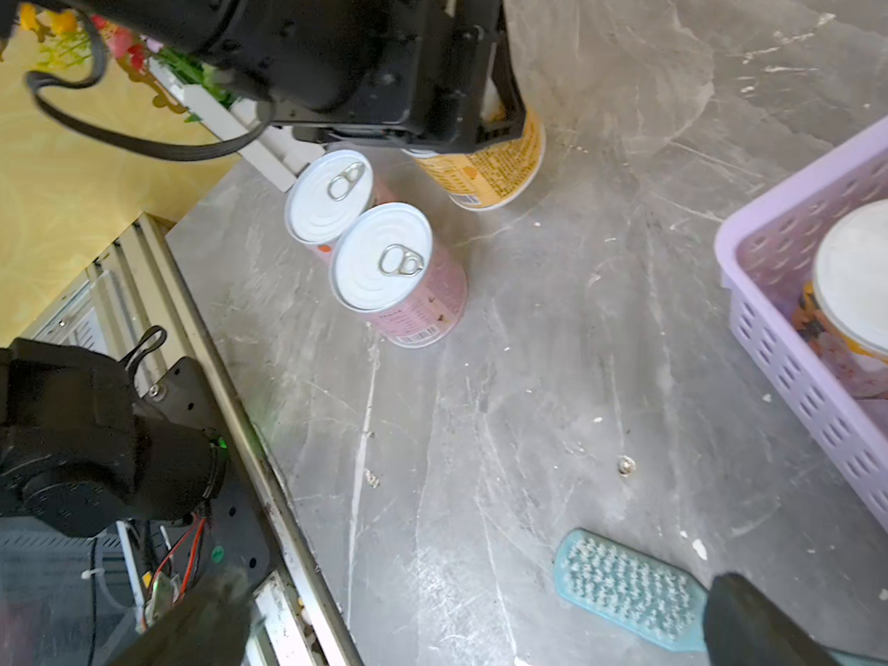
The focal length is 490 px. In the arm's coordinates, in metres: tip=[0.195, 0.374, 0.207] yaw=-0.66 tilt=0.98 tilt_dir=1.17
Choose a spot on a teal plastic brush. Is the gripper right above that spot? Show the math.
Teal plastic brush: pixel (623, 589)
Where the gripper would land: (595, 591)
Gap right in the picture ≈ 0.015 m
Gap up in the picture ≈ 0.002 m
Picture right, in the arm's axes = (cos(yaw), sin(yaw)) = (cos(-0.66), sin(-0.66)) = (0.790, -0.613)
Picture up, in the arm's axes = (-sin(yaw), cos(yaw)) = (0.613, 0.790)
Move = gap right × picture right + gap up × picture up = 0.015 × (0.790, -0.613) + 0.002 × (0.613, 0.790) = (0.013, -0.008) m
New position = tip + move = (0.195, 0.374) + (0.013, -0.008) = (0.208, 0.366) m
Distance to move = √(0.013² + (-0.008)²) = 0.015 m
Lined up (within 0.02 m)? 0.015 < 0.02, so yes
